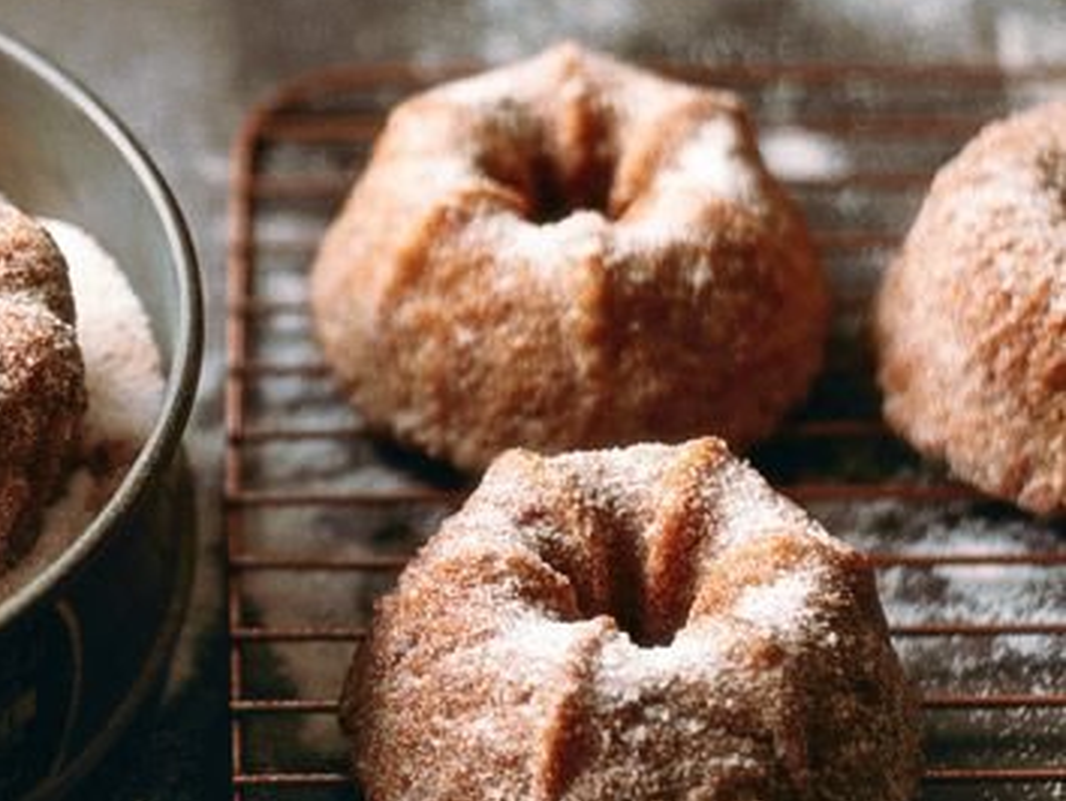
Operator: Determine whether the brown baked crust seen at (633,700) is positioned at a distance of less than 40 inches from the camera.
Robot: Yep
Operator: Which is closer: the spot at pixel (633,793), the spot at pixel (528,251)?
Robot: spot at pixel (633,793)
Operator: Could you check if the spot at pixel (817,588) is closer to the camera than 10 inches?
Robot: Nope
Operator: How far does the brown baked crust seen at (633,700) sit from the spot at pixel (516,528)? In inches, please. Just the number.
Robot: 1.7
Operator: the depth at the spot at pixel (516,528)? In inches, please. Just the number.
Robot: 25.1
